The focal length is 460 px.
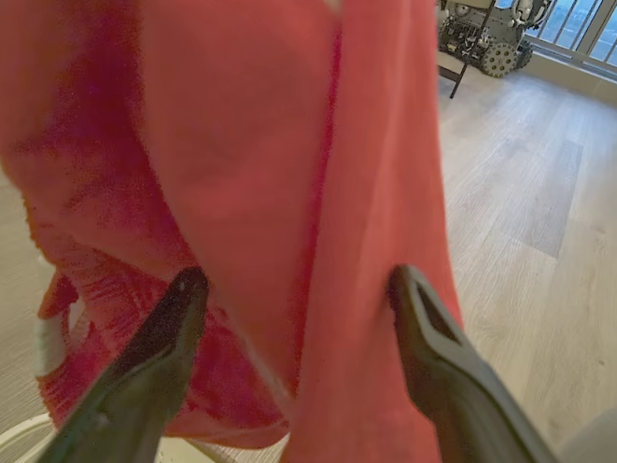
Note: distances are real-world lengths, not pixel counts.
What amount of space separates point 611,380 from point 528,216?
59.9 cm

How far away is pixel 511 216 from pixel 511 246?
17.8 centimetres

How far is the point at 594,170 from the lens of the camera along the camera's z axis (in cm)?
191.9

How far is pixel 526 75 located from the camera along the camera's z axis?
10.723 ft

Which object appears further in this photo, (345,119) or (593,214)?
(593,214)

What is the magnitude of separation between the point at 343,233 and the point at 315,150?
0.019 m

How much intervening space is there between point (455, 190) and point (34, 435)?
4.121ft

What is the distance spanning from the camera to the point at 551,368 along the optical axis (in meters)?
0.904

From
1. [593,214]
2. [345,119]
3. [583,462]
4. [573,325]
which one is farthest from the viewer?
[593,214]

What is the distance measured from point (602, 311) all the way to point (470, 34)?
99.87 inches

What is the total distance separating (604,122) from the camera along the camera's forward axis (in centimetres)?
264.6

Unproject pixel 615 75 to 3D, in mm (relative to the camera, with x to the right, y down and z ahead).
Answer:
(2131, -1085, 3230)

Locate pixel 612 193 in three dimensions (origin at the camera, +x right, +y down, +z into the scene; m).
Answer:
(1.125, -0.140, 1.750)

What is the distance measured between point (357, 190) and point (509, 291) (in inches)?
42.20

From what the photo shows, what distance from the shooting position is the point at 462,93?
238.2 cm

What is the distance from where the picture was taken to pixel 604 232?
4.758 feet

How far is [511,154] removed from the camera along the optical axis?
1817mm

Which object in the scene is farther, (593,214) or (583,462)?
(593,214)

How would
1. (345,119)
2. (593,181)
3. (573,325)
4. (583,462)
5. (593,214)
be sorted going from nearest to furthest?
(345,119) → (583,462) → (573,325) → (593,214) → (593,181)

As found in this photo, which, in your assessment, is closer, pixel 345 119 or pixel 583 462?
pixel 345 119

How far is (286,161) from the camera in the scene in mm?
103

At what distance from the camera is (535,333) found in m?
0.974

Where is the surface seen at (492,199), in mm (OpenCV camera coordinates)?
(563, -98, 1448)
